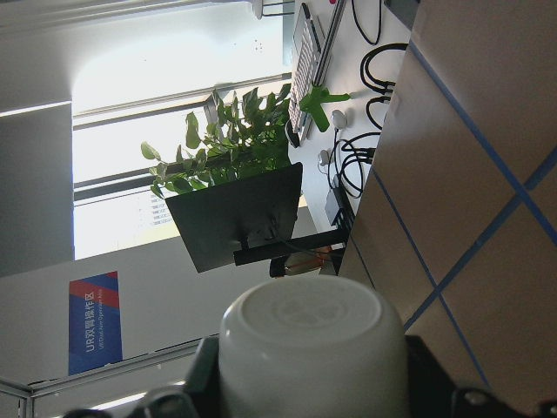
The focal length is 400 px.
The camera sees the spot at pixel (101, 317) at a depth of 2.408 m.
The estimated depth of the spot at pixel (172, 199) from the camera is 0.871 m.
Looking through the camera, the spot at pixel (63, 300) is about 2.461 m away.
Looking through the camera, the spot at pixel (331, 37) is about 0.759 m away.
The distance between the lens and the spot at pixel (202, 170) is 2.982 m.
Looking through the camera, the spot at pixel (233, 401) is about 0.116 m away.
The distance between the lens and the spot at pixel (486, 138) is 0.409 m.
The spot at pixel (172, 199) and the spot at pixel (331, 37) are 0.458 m apart.
